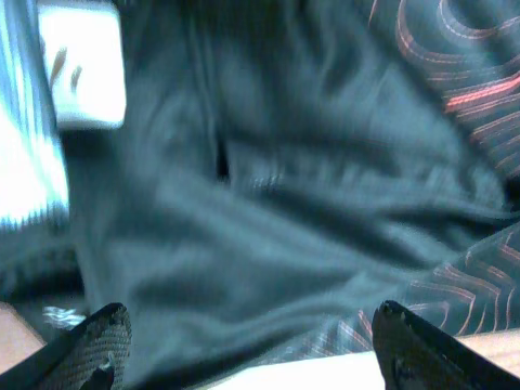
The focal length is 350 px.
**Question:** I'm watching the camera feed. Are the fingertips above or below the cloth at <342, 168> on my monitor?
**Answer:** below

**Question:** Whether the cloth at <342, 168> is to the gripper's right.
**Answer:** yes

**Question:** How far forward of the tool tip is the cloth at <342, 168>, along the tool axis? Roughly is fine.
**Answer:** 3 in

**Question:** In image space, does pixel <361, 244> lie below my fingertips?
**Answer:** no

